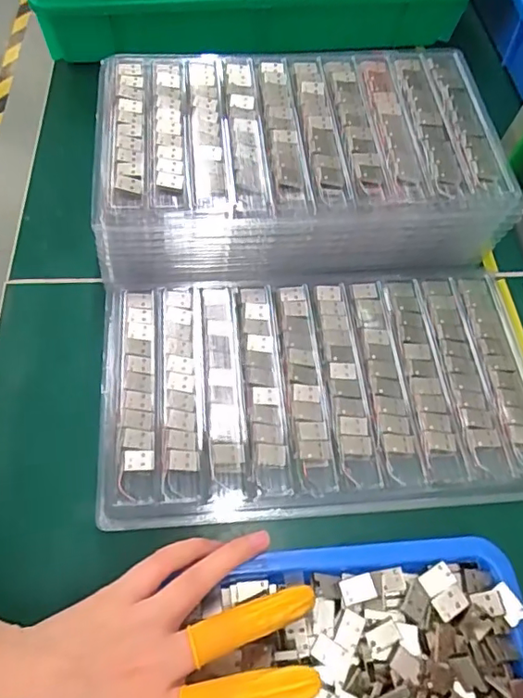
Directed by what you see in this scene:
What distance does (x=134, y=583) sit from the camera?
0.984 feet

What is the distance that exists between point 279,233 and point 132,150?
0.120 meters

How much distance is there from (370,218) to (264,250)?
78 mm

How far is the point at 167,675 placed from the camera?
28.0cm

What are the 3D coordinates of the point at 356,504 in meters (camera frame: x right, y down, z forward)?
(0.059, 0.096, 0.356)

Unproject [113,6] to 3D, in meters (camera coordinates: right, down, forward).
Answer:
(-0.137, -0.318, 0.448)

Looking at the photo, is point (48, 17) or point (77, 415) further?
point (48, 17)

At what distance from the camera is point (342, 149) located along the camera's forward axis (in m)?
0.373

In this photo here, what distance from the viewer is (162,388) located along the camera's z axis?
0.364 metres

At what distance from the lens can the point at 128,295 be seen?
383 millimetres

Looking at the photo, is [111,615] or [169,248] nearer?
[111,615]

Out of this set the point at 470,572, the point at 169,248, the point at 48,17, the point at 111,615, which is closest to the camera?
the point at 111,615

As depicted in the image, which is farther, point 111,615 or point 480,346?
point 480,346

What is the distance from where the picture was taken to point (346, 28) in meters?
0.497

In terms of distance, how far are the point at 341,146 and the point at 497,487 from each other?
24.9 centimetres

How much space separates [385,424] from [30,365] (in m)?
0.260

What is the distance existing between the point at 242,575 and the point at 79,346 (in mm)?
201

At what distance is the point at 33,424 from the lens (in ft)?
1.249

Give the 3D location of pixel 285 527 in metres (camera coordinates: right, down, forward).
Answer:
(0.014, 0.112, 0.359)

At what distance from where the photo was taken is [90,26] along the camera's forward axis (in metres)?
0.471

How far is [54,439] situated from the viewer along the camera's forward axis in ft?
1.243

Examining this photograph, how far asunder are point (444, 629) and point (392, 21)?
1.676ft

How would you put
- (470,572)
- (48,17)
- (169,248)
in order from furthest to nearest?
(48,17)
(169,248)
(470,572)
